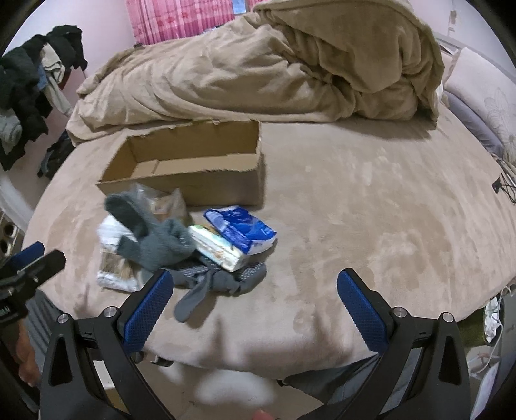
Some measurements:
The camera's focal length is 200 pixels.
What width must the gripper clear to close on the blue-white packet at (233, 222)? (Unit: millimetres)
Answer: 72 millimetres
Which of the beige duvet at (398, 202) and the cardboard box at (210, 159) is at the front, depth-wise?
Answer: The beige duvet
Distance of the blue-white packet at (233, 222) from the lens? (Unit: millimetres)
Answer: 214 millimetres
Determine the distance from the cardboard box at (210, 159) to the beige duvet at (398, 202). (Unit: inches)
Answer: 12.9 inches
